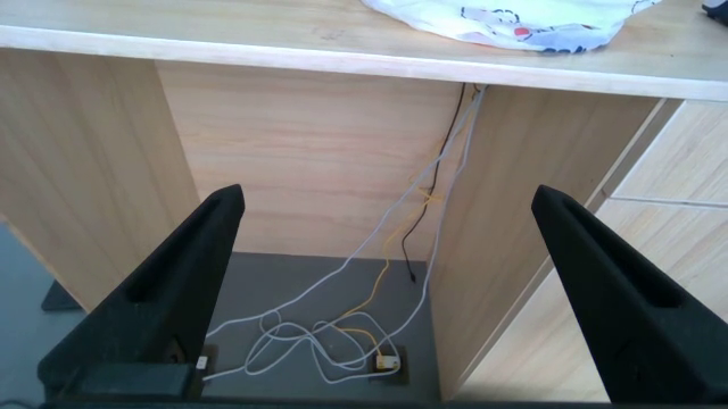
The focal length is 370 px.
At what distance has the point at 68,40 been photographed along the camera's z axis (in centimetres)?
34.0

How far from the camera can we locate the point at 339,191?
114.9 centimetres

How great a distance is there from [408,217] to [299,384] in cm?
59.1

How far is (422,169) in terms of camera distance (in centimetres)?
108.2

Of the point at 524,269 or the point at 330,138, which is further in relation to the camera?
the point at 330,138

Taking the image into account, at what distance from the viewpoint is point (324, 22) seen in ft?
1.28

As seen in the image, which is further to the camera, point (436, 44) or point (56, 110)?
point (56, 110)

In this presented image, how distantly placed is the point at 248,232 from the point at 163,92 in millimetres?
522

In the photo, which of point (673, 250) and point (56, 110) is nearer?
point (673, 250)

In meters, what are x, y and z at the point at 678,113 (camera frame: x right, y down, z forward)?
(0.311, -0.098, 0.387)

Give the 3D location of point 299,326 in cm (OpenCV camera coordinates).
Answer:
(-21.1, 36.4, 120.1)

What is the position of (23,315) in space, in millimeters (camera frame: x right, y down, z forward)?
(-1061, 323, 1181)

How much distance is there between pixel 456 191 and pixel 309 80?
1.581 feet

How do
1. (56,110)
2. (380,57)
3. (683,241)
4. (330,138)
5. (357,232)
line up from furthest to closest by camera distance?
1. (357,232)
2. (330,138)
3. (56,110)
4. (683,241)
5. (380,57)

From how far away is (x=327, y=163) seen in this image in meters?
1.07

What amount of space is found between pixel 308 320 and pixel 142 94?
776 mm

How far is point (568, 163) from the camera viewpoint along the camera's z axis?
550 millimetres

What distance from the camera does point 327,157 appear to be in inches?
41.72

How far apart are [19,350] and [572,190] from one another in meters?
1.49

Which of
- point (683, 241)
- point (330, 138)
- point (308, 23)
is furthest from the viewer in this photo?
point (330, 138)

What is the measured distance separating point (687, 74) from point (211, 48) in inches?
17.54

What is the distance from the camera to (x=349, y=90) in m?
0.92

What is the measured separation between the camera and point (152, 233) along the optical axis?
0.92 meters
